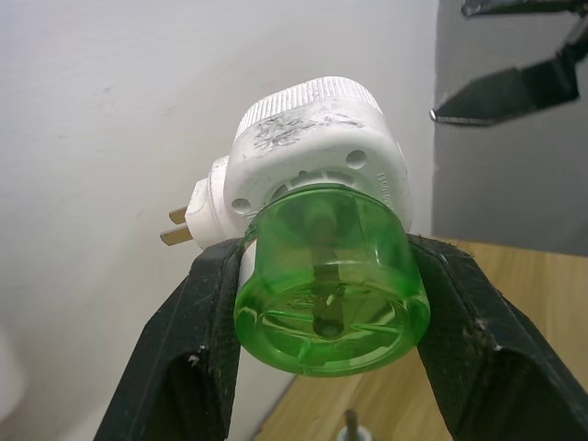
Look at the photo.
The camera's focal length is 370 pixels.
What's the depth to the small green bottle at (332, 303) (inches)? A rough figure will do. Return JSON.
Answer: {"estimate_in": 3}
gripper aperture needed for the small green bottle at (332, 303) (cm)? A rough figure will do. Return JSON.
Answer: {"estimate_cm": 4}
